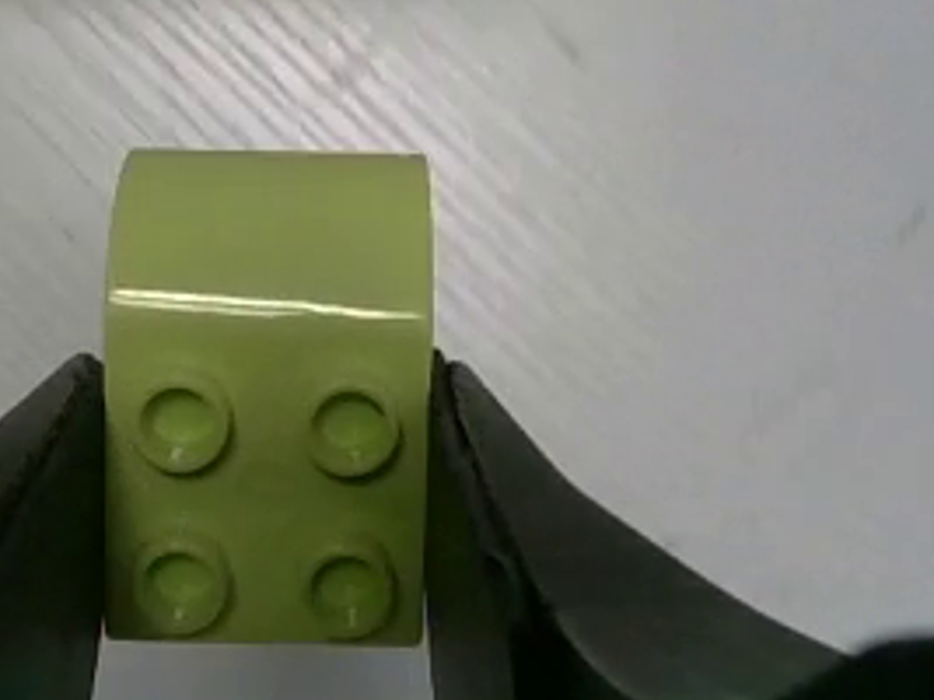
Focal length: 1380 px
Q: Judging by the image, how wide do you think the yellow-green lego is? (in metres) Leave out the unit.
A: 0.030
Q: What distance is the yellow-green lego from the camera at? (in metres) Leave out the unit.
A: 0.129
